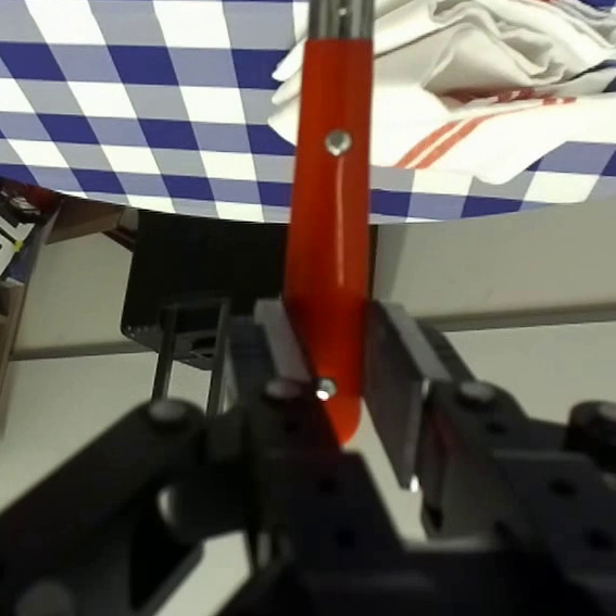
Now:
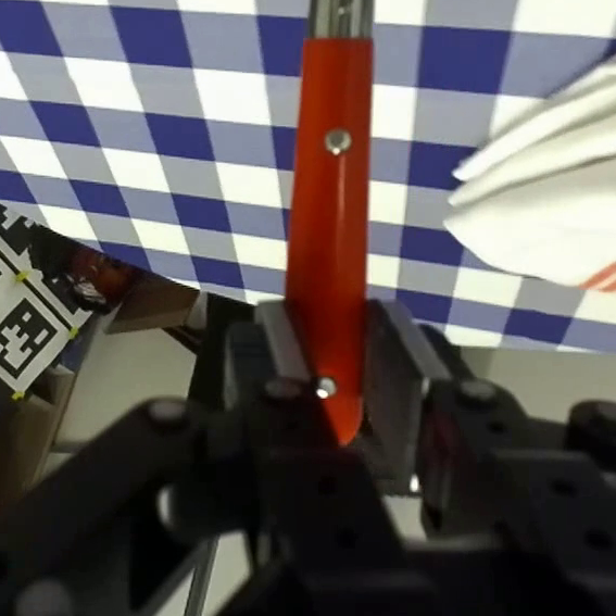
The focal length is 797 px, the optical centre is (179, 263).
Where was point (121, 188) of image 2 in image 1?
out of view
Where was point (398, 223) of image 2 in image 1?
[241, 122]
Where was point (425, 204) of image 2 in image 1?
[255, 104]
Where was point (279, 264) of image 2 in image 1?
[152, 168]
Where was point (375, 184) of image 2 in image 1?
[212, 89]
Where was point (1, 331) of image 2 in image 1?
out of view
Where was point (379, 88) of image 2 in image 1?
[191, 4]
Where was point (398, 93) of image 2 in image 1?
[208, 7]
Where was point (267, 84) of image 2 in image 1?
[94, 7]
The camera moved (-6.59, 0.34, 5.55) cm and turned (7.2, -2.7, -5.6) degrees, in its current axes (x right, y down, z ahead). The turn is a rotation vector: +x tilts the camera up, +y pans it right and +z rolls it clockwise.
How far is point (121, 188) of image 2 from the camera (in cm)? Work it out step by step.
Match in image 1: out of view, so can't triangulate
Depth by eye ≈ 59.1 cm
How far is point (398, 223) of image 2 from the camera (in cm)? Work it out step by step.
Match in image 1: (241, 122)
Lens distortion: small
Without the rotation = (241, 122) rotated by (-7.2, 2.7, 5.6) degrees = (286, 231)
Disparity in x = 286 − 398 = -112 px
Pixels from centre = 286 − 179 = 107 px
Depth = (focal length × move right − pixels from centre × move ahead) ÷ disparity = (797 × (-6.59) − 107 × 5.55) ÷ (-112) = (-5252.23 − 593.85) ÷ (-112) = -5846.08 ÷ (-112) = 52.2 cm
